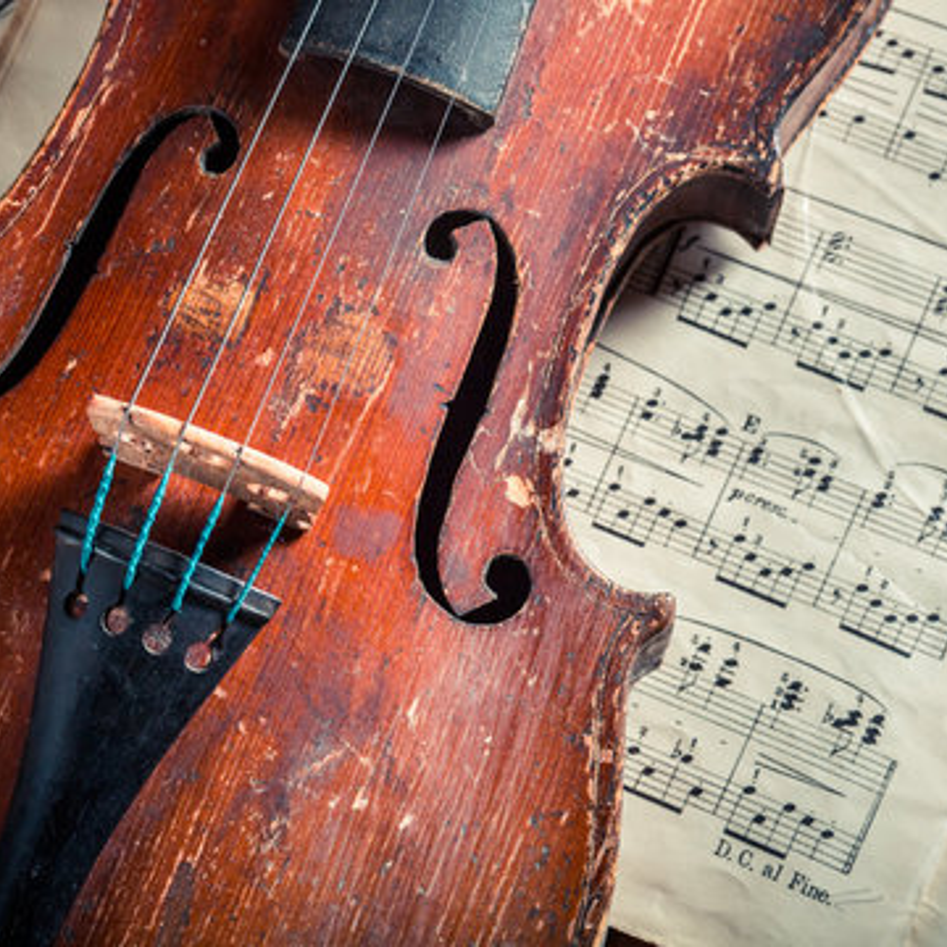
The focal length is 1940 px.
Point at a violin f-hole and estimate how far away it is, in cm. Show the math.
Location: (461, 432)
Endpoints: (466, 616), (472, 211)
Apparent size = √((472 − 466)² + (616 − 211)²) = 405 px
True size ≈ 7.3 cm
Depth = focal length × true size / apparent size = 1940 × 7.3 / 405 = 35.0 cm
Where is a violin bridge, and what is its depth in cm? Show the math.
Location: (209, 461)
Endpoints: (88, 411), (322, 506)
Apparent size = √((322 − 88)² + (506 − 411)²) = 253 px
True size ≈ 4.2 cm
Depth = focal length × true size / apparent size = 1940 × 4.2 / 253 = 32.2 cm
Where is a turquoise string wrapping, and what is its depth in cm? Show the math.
Location: (148, 527)
Endpoints: (124, 590), (174, 453)
Apparent size = √((174 − 124)² + (590 − 453)²) = 146 px
True size ≈ 2.4 cm
Depth = focal length × true size / apparent size = 1940 × 2.4 / 146 = 31.9 cm
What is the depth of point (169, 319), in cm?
34.4
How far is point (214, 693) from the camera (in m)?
0.327
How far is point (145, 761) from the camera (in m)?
0.313
